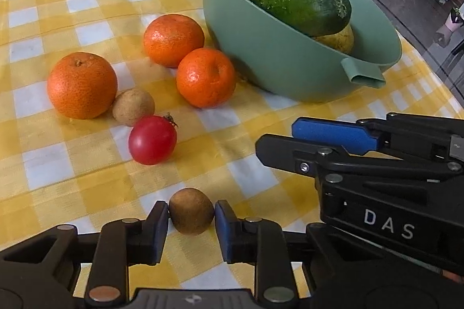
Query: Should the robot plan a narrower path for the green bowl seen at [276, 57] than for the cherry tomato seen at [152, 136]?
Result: no
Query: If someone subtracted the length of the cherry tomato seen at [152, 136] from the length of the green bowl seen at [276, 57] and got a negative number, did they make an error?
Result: yes
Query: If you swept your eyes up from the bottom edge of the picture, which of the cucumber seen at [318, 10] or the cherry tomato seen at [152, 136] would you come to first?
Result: the cherry tomato
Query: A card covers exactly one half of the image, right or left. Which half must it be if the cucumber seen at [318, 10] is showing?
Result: left
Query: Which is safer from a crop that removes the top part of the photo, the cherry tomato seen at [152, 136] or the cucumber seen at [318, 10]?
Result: the cherry tomato
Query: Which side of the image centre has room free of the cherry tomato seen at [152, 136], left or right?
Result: right
